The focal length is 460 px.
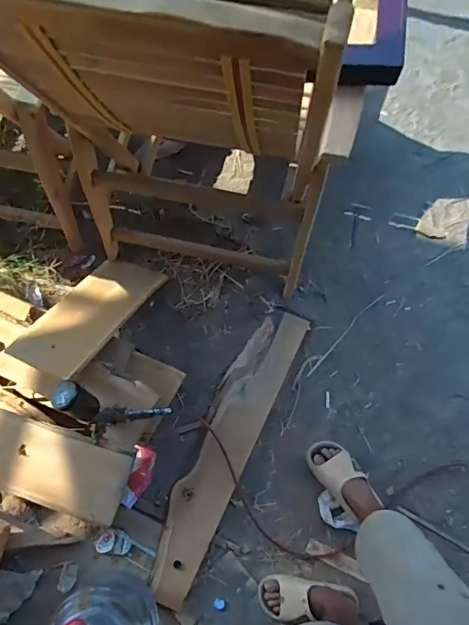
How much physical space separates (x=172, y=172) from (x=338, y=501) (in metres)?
1.15

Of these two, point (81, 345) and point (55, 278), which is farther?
point (55, 278)

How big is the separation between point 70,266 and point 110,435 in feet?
1.94

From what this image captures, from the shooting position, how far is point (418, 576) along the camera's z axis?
671 millimetres

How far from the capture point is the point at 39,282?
1.42 m

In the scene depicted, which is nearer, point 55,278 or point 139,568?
point 139,568

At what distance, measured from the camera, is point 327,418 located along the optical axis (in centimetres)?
133.4

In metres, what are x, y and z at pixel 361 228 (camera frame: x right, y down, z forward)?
(0.391, -0.256, 1.506)

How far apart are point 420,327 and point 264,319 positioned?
1.516ft

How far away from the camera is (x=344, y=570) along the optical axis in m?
1.19

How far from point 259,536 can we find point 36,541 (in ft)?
2.00

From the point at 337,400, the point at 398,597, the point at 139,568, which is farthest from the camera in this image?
the point at 337,400

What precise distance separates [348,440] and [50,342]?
871 mm

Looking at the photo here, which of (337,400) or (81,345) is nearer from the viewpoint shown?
(81,345)

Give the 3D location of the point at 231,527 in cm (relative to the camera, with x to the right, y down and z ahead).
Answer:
(-0.9, 59.9, 122.8)

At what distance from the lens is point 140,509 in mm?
1230

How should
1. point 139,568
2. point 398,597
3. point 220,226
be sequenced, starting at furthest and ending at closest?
point 220,226, point 139,568, point 398,597

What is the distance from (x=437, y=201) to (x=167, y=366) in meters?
0.99

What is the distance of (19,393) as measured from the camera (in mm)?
1229

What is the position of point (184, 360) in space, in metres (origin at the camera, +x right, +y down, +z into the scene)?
(-0.155, 0.148, 1.378)

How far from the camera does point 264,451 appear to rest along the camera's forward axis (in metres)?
1.31

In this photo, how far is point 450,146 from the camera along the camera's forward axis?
157.6 centimetres

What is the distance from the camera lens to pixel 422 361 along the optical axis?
54.51 inches
